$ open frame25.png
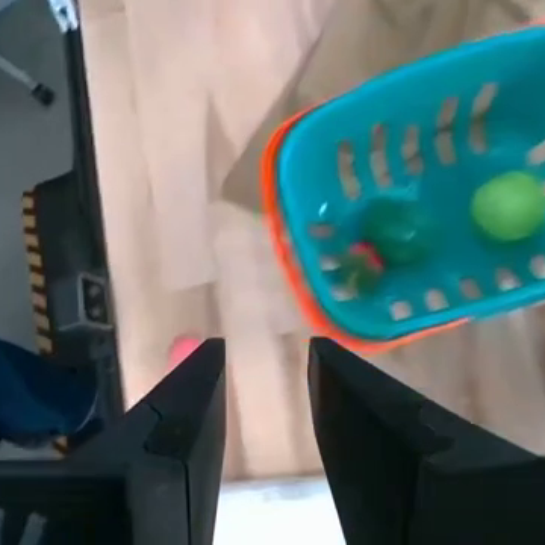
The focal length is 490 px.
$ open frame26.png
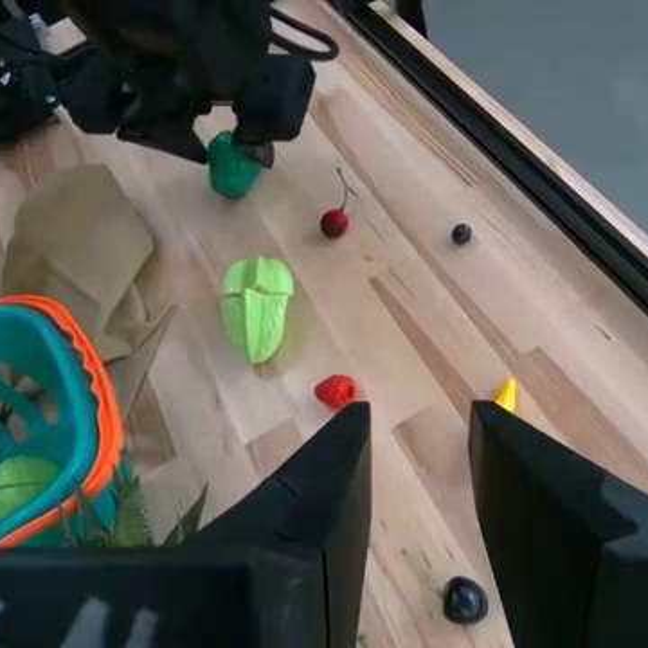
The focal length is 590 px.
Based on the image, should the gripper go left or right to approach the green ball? left
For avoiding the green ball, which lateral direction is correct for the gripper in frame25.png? left
